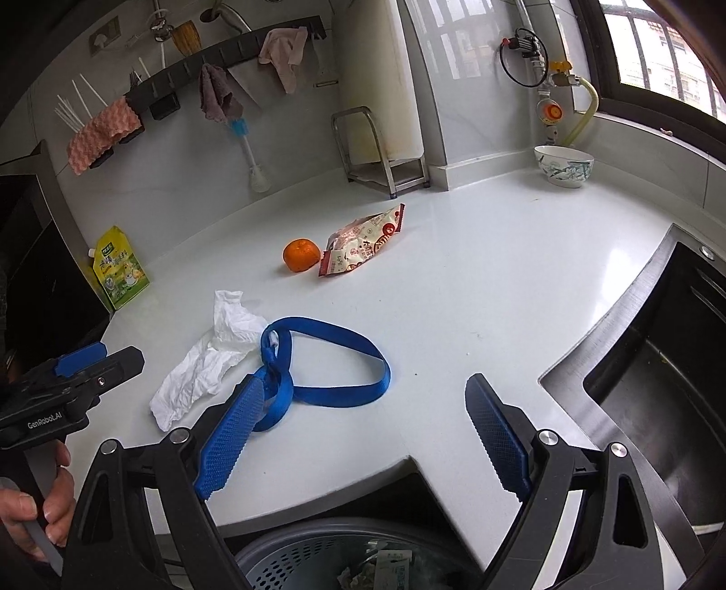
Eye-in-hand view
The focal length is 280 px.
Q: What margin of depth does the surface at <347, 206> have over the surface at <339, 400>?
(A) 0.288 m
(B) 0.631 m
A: (A)
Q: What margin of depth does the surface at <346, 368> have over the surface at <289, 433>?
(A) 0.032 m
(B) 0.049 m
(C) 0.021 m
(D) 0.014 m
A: (A)
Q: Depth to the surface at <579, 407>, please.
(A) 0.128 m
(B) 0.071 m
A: (A)
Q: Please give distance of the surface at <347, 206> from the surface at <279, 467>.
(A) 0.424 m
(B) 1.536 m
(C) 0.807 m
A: (A)
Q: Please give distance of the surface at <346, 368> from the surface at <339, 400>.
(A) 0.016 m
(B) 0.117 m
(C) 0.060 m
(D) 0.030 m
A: (D)
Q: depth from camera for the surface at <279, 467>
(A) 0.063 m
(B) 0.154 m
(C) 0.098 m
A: (B)
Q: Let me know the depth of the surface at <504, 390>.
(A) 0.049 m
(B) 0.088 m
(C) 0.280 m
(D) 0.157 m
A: (D)
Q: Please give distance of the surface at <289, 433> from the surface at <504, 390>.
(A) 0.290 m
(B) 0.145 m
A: (B)
